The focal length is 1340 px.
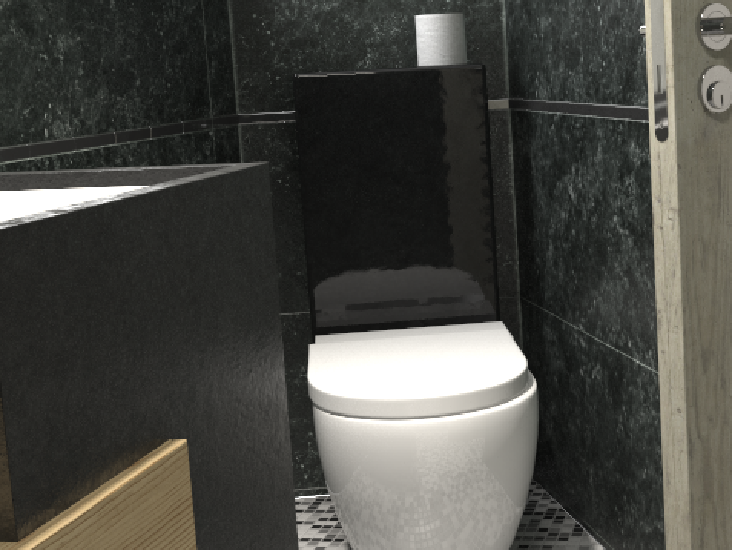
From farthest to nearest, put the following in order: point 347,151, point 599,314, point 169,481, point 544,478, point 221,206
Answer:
point 544,478
point 347,151
point 599,314
point 221,206
point 169,481

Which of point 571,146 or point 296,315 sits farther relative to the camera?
point 296,315

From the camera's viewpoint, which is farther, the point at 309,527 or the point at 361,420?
the point at 309,527

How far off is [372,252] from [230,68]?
0.63 m

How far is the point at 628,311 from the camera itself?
290 cm

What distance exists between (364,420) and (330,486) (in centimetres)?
24

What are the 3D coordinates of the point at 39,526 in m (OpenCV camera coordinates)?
(-0.34, 0.27, 1.48)

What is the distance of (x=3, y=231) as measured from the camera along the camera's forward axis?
143cm

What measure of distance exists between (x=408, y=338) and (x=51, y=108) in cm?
100

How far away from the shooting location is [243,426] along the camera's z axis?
2.03 metres

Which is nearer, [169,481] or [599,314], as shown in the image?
[169,481]

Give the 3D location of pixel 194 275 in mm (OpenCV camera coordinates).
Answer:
(-231, 0, 1870)

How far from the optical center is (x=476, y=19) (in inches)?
143

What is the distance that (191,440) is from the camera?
185cm

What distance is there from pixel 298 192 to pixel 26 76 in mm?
1145

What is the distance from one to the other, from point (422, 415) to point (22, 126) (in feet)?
3.11

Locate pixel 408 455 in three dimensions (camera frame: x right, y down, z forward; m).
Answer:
(0.09, 0.36, 2.69)

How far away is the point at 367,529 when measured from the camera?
111 inches

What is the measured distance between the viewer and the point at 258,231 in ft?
6.88

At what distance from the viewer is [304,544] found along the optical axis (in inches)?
136

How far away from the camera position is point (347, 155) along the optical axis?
344 centimetres

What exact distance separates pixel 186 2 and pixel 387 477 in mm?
1337

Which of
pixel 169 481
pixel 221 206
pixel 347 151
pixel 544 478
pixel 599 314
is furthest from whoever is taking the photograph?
pixel 544 478
